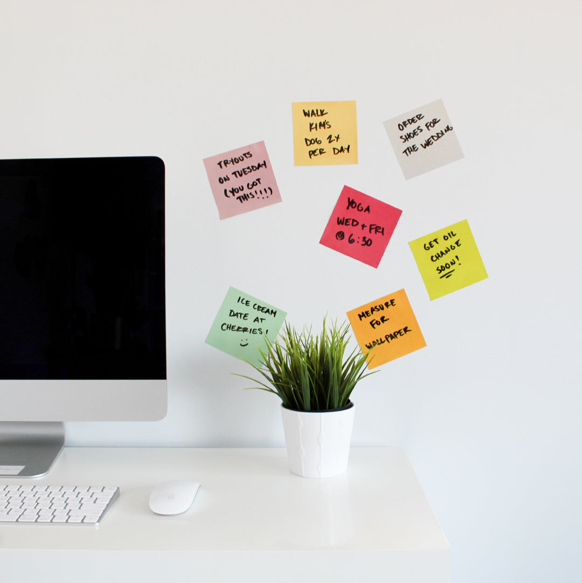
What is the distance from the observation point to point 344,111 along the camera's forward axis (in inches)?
37.5

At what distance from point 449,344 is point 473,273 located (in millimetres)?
137

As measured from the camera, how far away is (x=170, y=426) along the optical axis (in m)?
0.99

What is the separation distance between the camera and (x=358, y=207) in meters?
0.96

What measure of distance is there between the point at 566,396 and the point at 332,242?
0.52 metres

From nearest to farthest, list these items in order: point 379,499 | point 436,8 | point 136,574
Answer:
point 136,574 → point 379,499 → point 436,8

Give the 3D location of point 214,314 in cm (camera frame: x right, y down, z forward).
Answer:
(-14, 4, 98)

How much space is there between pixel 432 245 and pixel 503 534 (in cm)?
55

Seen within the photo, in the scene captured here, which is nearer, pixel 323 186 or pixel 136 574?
pixel 136 574

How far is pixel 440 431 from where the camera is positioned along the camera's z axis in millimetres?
977

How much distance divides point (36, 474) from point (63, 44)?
2.45 feet

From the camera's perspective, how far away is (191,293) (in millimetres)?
980

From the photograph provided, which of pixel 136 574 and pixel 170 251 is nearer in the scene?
pixel 136 574

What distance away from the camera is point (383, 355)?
0.97m

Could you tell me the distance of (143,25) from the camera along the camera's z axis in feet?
3.13

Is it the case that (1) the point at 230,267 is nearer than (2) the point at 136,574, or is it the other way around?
(2) the point at 136,574

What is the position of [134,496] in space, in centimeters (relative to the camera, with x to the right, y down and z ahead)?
(-22, 29, 75)

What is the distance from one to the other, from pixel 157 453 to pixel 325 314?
394 mm

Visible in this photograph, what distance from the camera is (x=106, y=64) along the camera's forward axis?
37.8 inches

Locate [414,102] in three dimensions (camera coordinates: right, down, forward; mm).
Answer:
(224, -342, 952)

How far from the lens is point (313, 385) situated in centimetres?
80

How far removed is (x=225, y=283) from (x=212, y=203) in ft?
0.49

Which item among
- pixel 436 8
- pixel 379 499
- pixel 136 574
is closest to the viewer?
pixel 136 574
